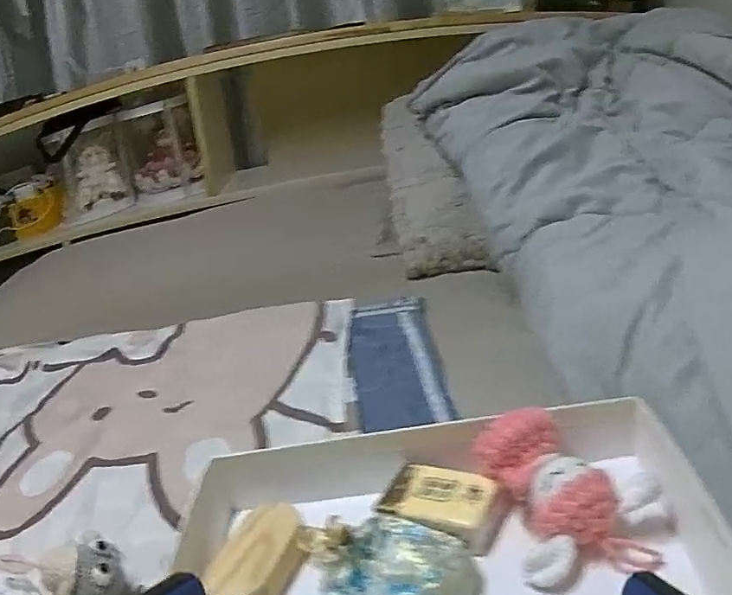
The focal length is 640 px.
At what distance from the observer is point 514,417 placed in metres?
0.399

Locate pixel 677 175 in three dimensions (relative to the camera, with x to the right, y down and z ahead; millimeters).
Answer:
(315, -138, 605)

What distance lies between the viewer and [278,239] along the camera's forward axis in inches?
41.29

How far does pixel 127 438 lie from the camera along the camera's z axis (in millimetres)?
568

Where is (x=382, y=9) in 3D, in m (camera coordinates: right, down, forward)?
(0.025, -0.662, 1.373)

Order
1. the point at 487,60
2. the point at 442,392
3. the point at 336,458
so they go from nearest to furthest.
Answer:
the point at 336,458, the point at 442,392, the point at 487,60

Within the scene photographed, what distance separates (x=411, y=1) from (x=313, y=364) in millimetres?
1098

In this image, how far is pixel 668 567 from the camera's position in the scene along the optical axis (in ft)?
1.089

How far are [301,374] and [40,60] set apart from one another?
1.330 meters

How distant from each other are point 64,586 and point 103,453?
0.670 feet

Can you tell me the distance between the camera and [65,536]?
452 millimetres

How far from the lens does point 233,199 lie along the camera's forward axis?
1.256m

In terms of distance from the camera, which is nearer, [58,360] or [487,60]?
[58,360]

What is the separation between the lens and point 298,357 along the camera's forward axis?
2.071ft

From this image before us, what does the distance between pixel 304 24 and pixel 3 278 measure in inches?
34.96

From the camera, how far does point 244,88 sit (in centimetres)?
142.1

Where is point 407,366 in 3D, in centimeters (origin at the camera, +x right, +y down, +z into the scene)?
(3.9, 6.5, 60.5)

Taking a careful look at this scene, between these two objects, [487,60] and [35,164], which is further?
[35,164]

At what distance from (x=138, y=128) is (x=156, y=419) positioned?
0.894m

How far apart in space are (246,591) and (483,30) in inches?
42.12

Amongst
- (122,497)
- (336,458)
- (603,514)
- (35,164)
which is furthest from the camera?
(35,164)

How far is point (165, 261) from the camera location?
1026mm

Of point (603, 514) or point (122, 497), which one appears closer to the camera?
point (603, 514)
